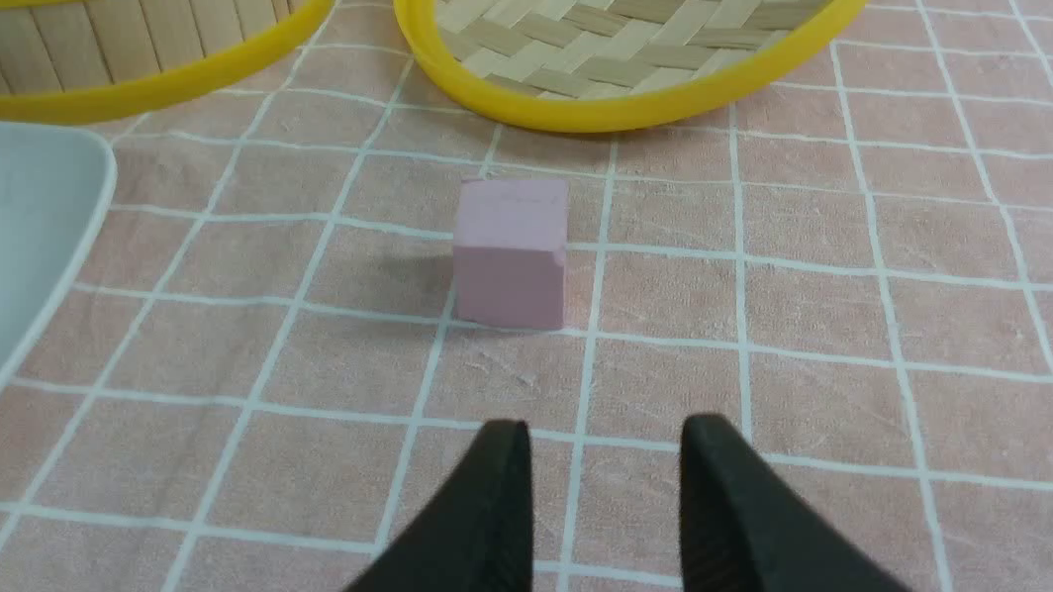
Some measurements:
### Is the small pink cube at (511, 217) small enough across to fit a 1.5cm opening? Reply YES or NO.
NO

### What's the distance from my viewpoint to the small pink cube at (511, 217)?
27.4cm

